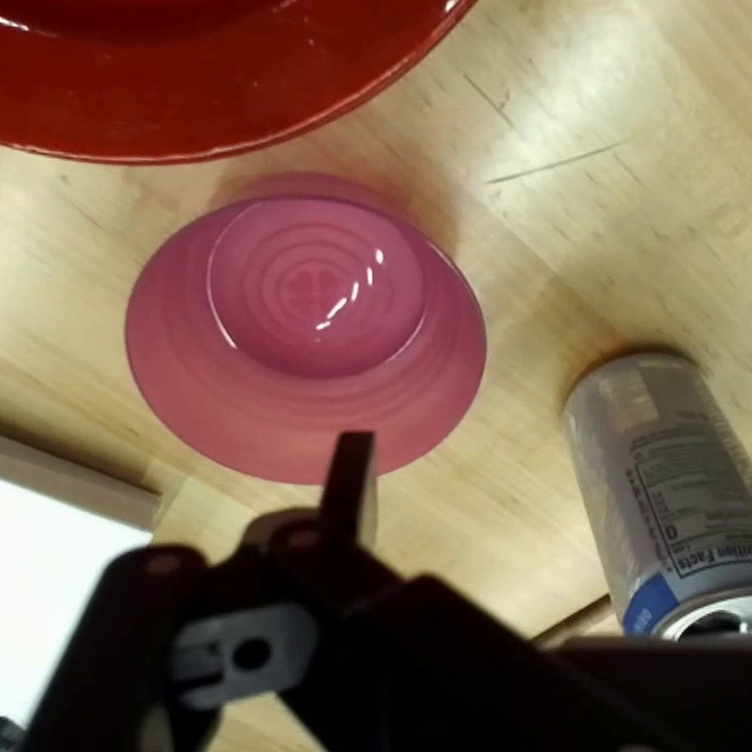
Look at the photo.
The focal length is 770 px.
What's the grasp width for the pink translucent bowl at 309,313? I need it in m. 0.115 m
Which lies at the greater depth: the opened silver-and-blue drink can at 685,492 or the pink translucent bowl at 309,313? the pink translucent bowl
distance from the opened silver-and-blue drink can at 685,492 to the pink translucent bowl at 309,313? I need it in m. 0.154 m
